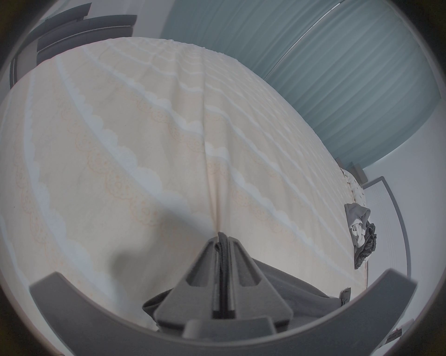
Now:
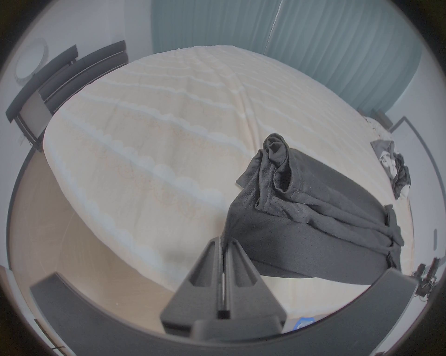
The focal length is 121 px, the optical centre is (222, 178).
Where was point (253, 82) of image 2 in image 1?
[226, 109]
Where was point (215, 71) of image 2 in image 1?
[177, 78]
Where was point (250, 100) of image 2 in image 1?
[194, 149]
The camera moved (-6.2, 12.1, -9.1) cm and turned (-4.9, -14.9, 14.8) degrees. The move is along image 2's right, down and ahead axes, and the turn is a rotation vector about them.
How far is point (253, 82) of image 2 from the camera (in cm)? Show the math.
Match in image 1: (226, 109)
Lens distortion: too large to triangulate
Estimated depth: about 27.1 cm
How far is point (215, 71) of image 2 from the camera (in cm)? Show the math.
Match in image 1: (177, 78)
Lens distortion: too large to triangulate
Estimated depth: about 26.3 cm
